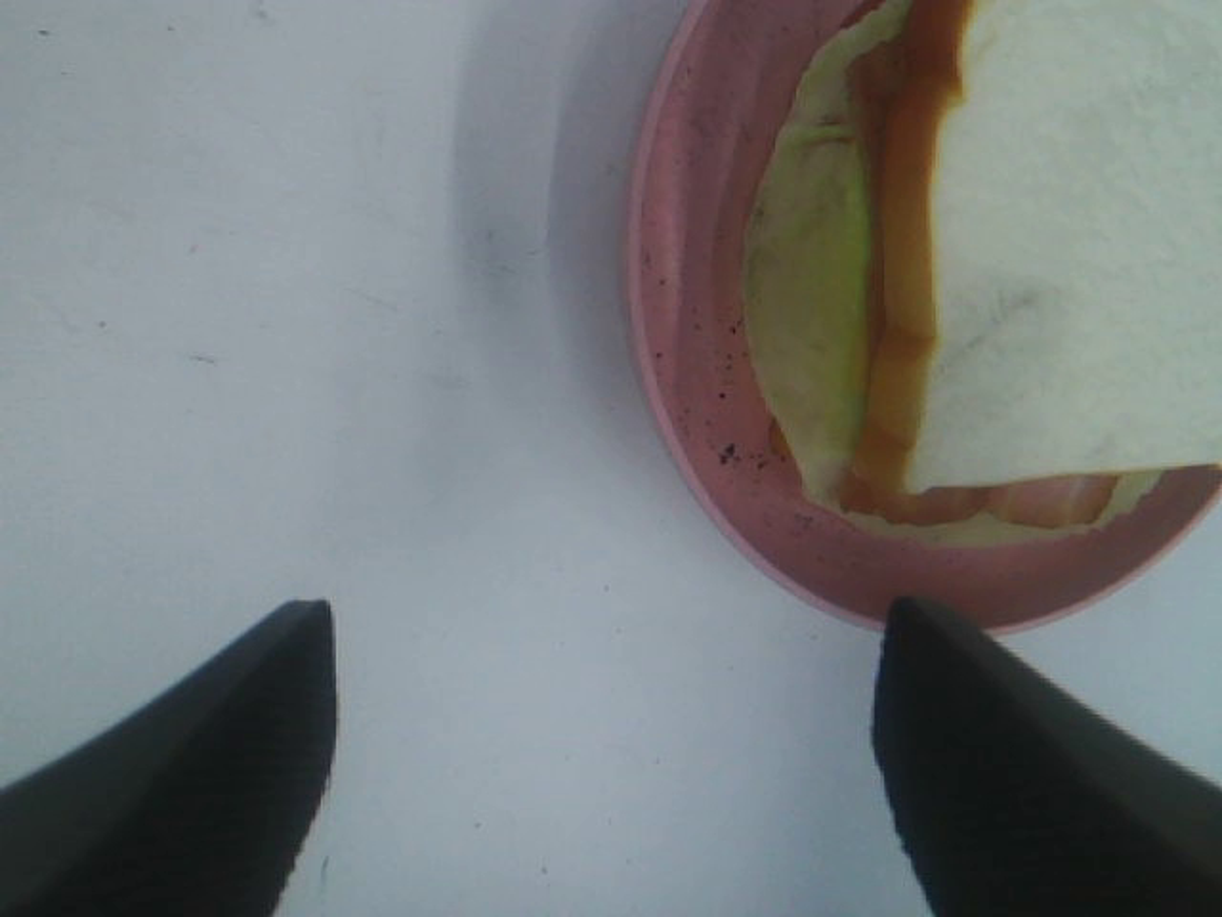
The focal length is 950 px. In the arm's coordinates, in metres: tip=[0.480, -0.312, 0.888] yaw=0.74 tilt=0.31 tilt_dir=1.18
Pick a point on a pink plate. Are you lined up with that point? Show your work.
Pink plate: at (739, 52)
Going straight down, the gripper lands at: (454, 424)
Offset right in the image ≈ 0.073 m
Offset up in the image ≈ 0.093 m
Image right, in the arm's axes = (cos(yaw), sin(yaw)) = (cos(0.74), sin(0.74)) = (0.738, 0.674)
Image up, in the arm's axes = (-sin(yaw), cos(yaw)) = (-0.674, 0.738)
Move = offset right × image right + offset up × image up = 0.073 × (0.738, 0.674) + 0.093 × (-0.674, 0.738) = (-0.009, 0.118) m
Goal = tip + move = (0.480, -0.312) + (-0.009, 0.118) = (0.471, -0.194) m
Distance to move = √((-0.009)² + 0.118²) = 0.118 m
Lined up (within 0.02 m)? 0.118 ≥ 0.02, so no
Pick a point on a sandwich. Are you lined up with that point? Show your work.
Sandwich: at (982, 258)
Going straight down, the gripper lands at: (454, 424)
Offset right in the image ≈ 0.119 m
Offset up in the image ≈ 0.044 m
Image right, in the arm's axes = (cos(yaw), sin(yaw)) = (cos(0.74), sin(0.74)) = (0.738, 0.674)
Image up, in the arm's axes = (-sin(yaw), cos(yaw)) = (-0.674, 0.738)
Move = offset right × image right + offset up × image up = 0.119 × (0.738, 0.674) + 0.044 × (-0.674, 0.738) = (0.058, 0.113) m
Goal = tip + move = (0.480, -0.312) + (0.058, 0.113) = (0.538, -0.199) m
Distance to move = √(0.058² + 0.113²) = 0.127 m
Lined up (within 0.02 m)? 0.127 ≥ 0.02, so no
